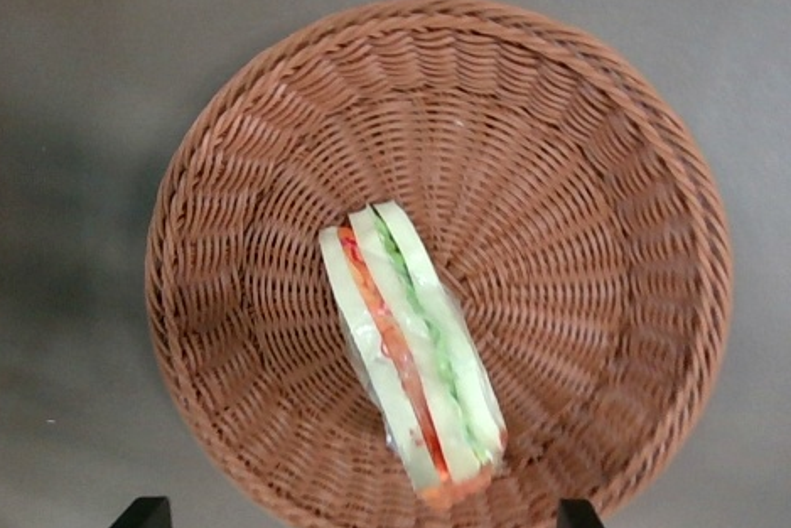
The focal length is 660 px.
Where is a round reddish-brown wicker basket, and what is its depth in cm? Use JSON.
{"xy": [582, 171], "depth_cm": 34.7}
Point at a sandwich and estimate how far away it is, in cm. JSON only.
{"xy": [414, 366], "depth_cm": 29.4}
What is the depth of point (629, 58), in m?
0.343
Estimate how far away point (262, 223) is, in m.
0.365
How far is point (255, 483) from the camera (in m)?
0.358
